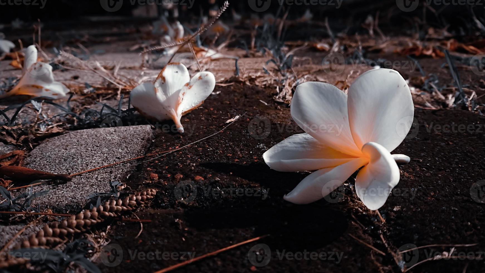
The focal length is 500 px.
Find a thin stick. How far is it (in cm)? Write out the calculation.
Position in the image: (132, 159)
Edge pixels: (9, 190), (244, 114)
Size in the image = √((244 − 9)² + (190 − 114)²) = 247 px
Actual size ≈ 12.6 cm
Distance = focal length × actual size ÷ size in the image = 500 × 12.6 ÷ 247 = 25.5 cm
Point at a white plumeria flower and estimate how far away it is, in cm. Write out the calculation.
Position in the image: (347, 136)
Edge pixels: (284, 196), (408, 87)
Size in the image = √((408 − 284)² + (196 − 87)²) = 165 px
Actual size ≈ 6.8 cm
Distance = focal length × actual size ÷ size in the image = 500 × 6.8 ÷ 165 = 20.6 cm
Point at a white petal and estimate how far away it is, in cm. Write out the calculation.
Position in the image: (302, 155)
Edge pixels: (263, 154), (354, 157)
Size in the image = √((354 − 263)² + (157 − 154)²) = 91 px
Actual size ≈ 4.0 cm
Distance = focal length × actual size ÷ size in the image = 500 × 4.0 ÷ 91 = 22.0 cm
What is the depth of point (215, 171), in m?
0.23
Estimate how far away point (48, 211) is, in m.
0.21
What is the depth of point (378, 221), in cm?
20.4
